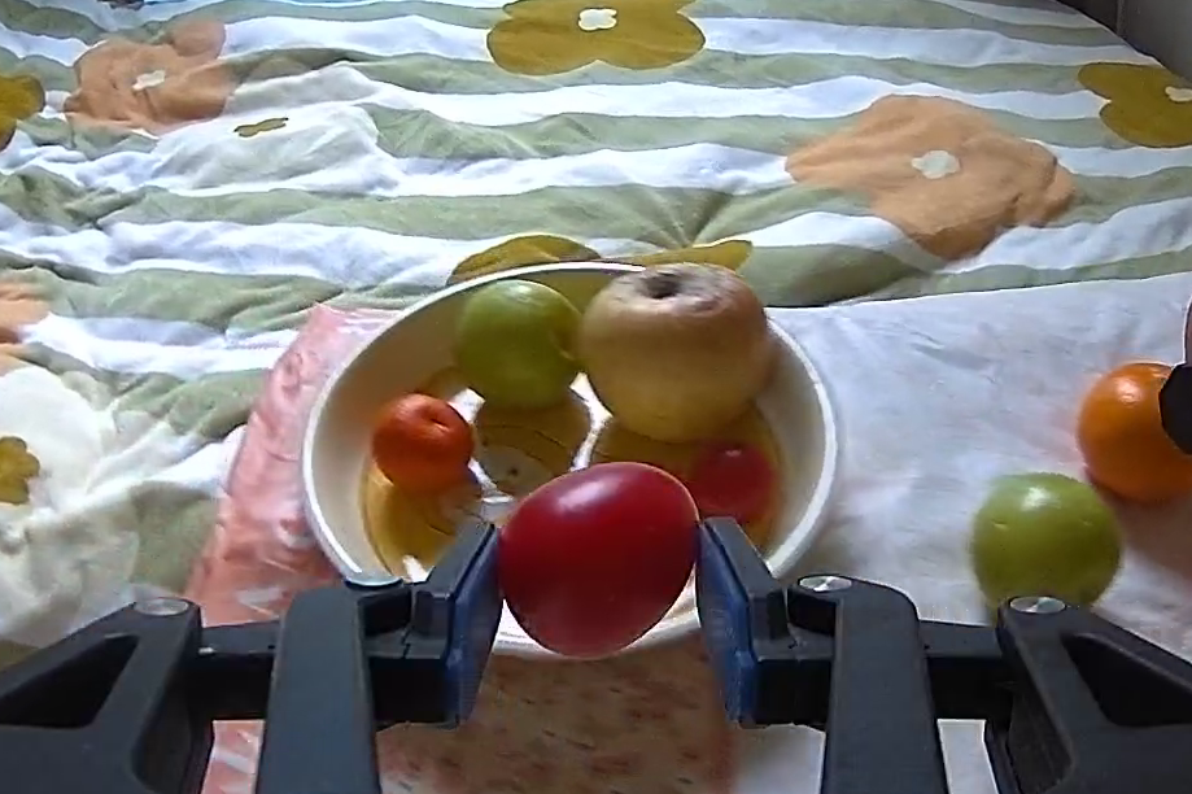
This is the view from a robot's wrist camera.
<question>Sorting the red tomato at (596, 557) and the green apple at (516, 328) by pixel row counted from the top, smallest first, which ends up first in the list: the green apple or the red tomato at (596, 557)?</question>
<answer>the green apple</answer>
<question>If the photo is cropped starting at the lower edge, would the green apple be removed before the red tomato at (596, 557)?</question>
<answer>no</answer>
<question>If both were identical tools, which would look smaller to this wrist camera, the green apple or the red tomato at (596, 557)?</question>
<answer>the green apple</answer>
